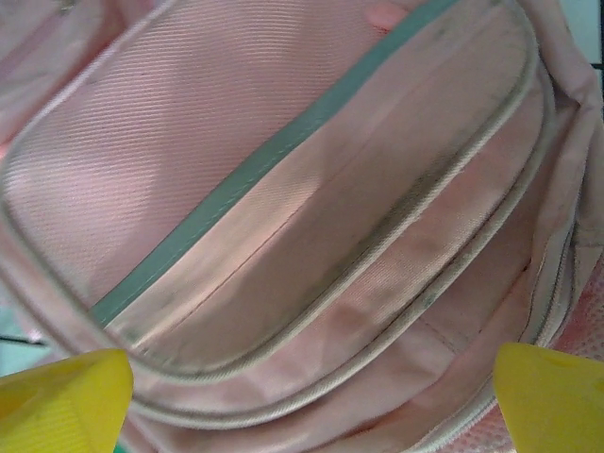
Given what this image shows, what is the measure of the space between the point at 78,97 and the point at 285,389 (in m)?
0.152

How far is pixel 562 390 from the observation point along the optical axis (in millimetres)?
69

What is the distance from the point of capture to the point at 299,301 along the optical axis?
15.3cm

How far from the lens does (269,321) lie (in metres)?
0.152

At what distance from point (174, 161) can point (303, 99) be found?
63 mm

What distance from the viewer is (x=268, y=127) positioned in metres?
0.164

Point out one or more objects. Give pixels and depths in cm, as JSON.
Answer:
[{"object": "pink pocket panel", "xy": [283, 189], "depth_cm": 15.9}]

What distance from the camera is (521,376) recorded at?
0.082 m

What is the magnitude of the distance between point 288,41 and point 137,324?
140mm

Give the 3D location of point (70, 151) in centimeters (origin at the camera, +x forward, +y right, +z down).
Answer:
(15.7, -9.8, -3.4)

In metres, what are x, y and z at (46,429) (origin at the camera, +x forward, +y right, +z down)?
(0.066, -0.046, 0.036)

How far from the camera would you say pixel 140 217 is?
156mm

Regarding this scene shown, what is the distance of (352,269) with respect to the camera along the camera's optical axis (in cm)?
15.4

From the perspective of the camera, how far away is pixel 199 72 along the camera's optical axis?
0.537 ft

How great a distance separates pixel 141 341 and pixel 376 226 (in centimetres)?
10.7
